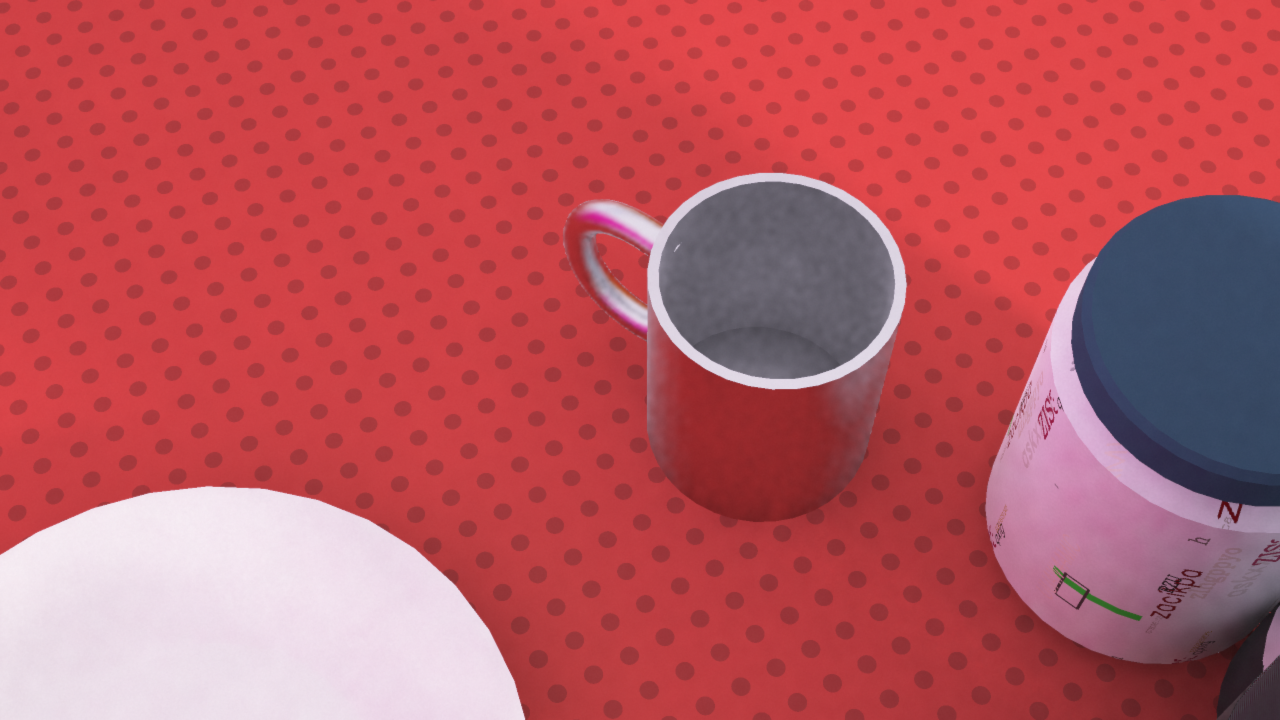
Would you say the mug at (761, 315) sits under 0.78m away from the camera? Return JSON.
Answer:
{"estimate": true}
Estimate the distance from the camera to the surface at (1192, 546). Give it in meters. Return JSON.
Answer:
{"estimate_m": 0.397}
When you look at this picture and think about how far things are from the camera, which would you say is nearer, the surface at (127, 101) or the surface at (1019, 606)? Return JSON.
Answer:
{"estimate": "surface at (1019, 606)"}
